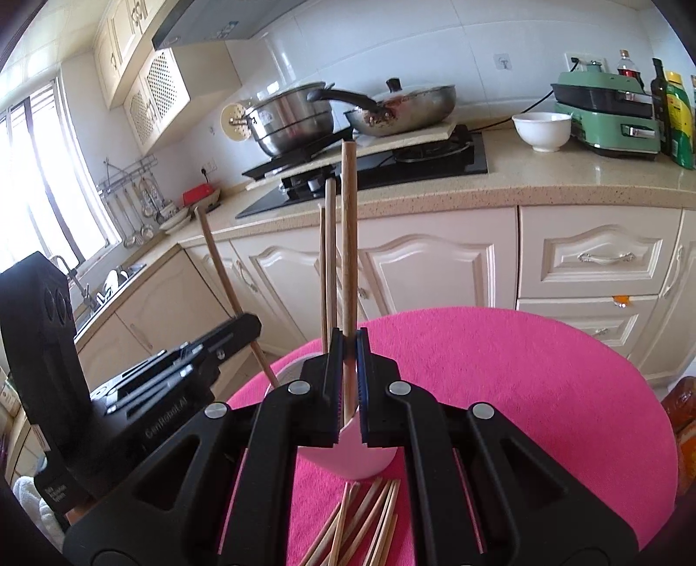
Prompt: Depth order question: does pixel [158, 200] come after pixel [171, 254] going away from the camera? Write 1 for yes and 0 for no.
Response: 1

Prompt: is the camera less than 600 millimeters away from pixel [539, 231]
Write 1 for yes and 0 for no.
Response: 1

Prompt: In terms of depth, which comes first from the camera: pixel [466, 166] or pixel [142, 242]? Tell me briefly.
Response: That would be pixel [466, 166].

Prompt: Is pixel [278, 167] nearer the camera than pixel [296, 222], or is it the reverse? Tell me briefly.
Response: pixel [296, 222]

